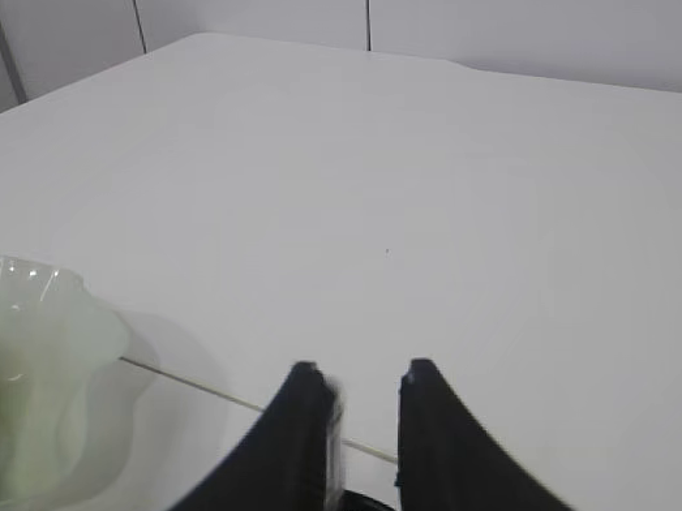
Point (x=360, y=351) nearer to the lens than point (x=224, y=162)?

Yes

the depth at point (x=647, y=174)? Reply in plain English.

Close to 536mm.

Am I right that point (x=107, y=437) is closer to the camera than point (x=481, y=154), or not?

Yes

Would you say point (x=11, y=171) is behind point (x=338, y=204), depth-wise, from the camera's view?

Yes

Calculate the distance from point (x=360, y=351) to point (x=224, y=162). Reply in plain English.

They're about 296mm apart.

